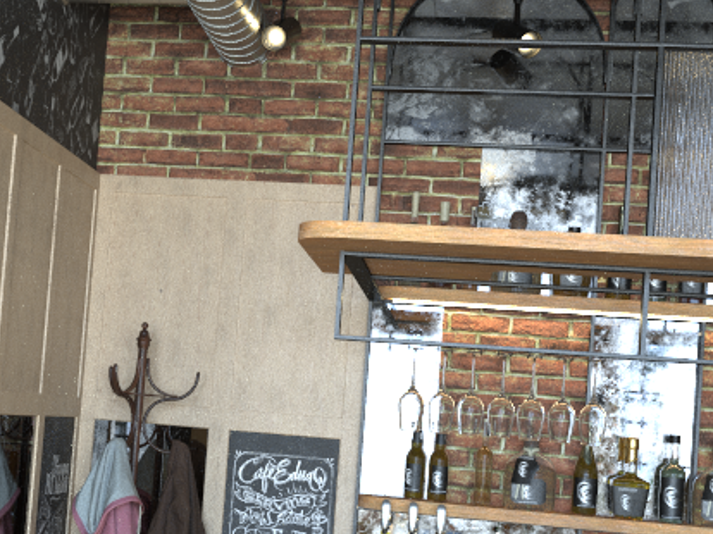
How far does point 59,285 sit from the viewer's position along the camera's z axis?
4947 millimetres

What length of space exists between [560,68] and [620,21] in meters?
0.25

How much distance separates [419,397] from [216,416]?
5.25ft

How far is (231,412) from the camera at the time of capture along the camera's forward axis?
5290 millimetres

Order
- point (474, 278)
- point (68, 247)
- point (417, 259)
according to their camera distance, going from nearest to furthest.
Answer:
point (417, 259)
point (474, 278)
point (68, 247)

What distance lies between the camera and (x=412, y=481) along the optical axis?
5.12 metres

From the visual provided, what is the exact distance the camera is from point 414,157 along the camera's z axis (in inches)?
211

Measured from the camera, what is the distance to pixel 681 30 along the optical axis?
535cm

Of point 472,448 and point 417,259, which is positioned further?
point 472,448

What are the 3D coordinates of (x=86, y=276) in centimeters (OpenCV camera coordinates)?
(-95, 3, 532)

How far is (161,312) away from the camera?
17.5 ft

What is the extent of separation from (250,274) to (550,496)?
1.25 metres

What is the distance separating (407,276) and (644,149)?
1.27 m

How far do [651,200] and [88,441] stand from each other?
2335 mm

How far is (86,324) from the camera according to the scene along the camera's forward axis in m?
5.33

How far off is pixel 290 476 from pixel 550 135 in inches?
57.2

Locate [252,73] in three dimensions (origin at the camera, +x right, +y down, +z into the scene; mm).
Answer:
(-373, -687, 5421)

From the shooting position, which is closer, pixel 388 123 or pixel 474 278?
pixel 474 278

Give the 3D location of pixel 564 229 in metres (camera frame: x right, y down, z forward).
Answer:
(0.68, -0.12, 5.30)

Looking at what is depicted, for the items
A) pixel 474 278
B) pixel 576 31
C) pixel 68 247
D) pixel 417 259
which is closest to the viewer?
pixel 417 259

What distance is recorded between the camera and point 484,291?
517 cm

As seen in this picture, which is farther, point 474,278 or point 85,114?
point 85,114

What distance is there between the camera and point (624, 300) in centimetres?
514
